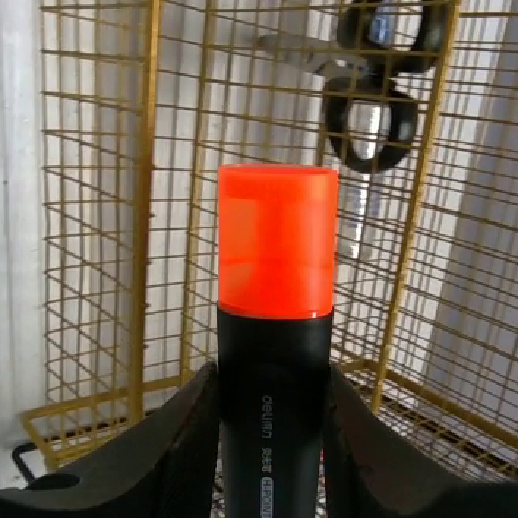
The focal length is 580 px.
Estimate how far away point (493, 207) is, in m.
0.501
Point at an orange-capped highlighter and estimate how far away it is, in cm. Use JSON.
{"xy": [277, 209], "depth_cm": 11.7}
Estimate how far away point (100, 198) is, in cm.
26.6
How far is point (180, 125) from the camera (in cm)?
28.0
